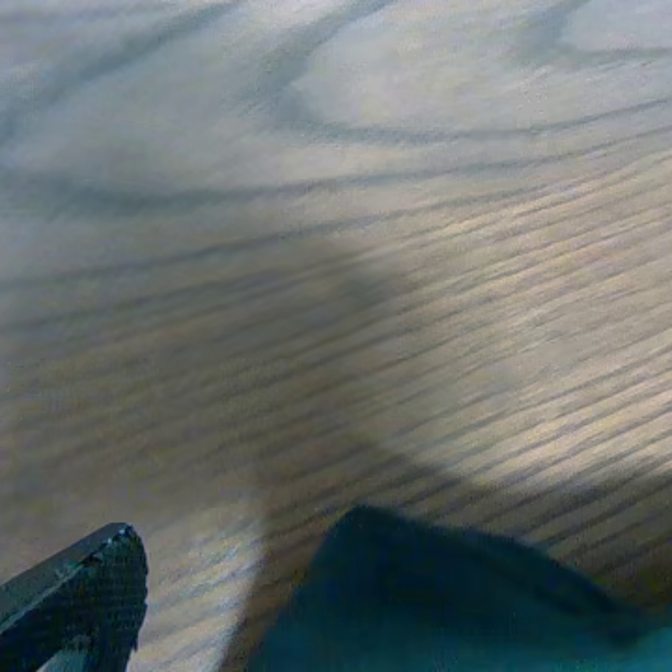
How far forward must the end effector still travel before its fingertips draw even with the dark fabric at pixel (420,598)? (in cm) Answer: 4.2 cm
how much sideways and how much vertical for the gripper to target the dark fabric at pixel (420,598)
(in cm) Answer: 0.6 cm right, then 5.9 cm down
